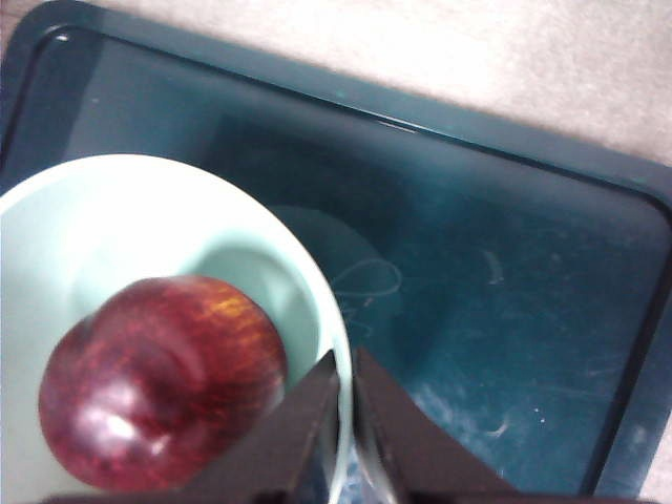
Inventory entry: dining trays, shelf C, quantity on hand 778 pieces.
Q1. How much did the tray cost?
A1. The photo can't tell me that.

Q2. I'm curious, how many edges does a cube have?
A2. A cube has 12 edges.

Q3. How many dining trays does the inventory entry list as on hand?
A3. The entry lists 778 pieces on hand.

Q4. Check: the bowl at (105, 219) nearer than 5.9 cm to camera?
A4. No

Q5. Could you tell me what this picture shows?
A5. A gripper is at the rim of a pale bowl with a shiny dark red fruit inside, over a dark blue-green tray on a light speckled surface.

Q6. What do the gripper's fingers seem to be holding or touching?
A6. The rim of the bowl.

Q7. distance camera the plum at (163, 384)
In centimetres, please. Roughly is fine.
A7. About 11 cm

